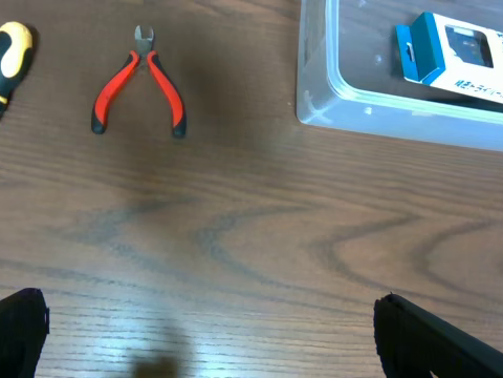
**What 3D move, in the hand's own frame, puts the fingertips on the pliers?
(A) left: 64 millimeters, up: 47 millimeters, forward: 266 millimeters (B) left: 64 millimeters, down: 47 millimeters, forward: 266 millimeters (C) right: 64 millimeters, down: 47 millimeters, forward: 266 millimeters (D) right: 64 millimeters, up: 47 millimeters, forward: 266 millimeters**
(A) left: 64 millimeters, up: 47 millimeters, forward: 266 millimeters

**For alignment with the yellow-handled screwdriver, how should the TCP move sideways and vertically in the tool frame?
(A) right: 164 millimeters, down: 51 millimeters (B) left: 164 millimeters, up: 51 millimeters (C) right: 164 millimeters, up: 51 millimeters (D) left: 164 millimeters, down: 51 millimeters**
(B) left: 164 millimeters, up: 51 millimeters

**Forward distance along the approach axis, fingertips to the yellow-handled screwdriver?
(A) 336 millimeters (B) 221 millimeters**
(B) 221 millimeters

